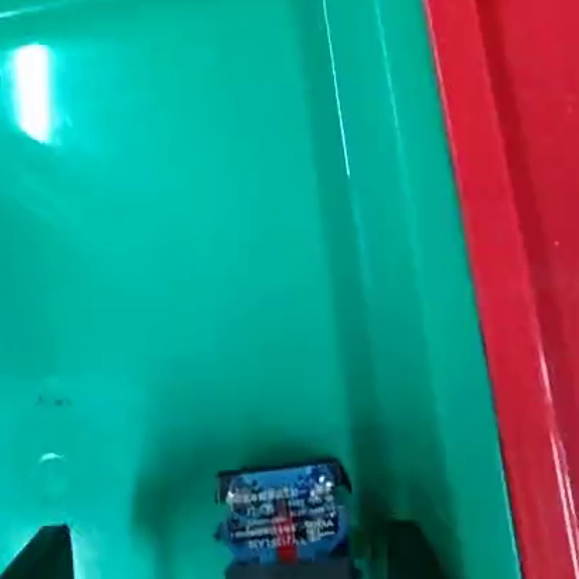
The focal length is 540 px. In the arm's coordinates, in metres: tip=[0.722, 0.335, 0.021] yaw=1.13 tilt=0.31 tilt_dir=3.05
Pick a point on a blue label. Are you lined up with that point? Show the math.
Blue label: at (284, 537)
Where the gripper would land: (235, 527)
Gap right in the picture ≈ 0.015 m
Gap up in the picture ≈ 0.001 m
Picture right, in the arm's axes = (cos(yaw), sin(yaw)) = (cos(1.13), sin(1.13)) = (0.427, 0.904)
Picture up, in the arm's axes = (-sin(yaw), cos(yaw)) = (-0.904, 0.427)
Move = gap right * picture right + gap up * picture up = 0.015 * (0.427, 0.904) + 0.001 * (-0.904, 0.427) = (0.006, 0.014) m
New position = tip + move = (0.722, 0.335) + (0.006, 0.014) = (0.728, 0.349) m
Distance to move = sqrt(0.006^2 + 0.014^2) = 0.015 m
Lined up (within 0.02 m)? 0.015 < 0.02, so yes
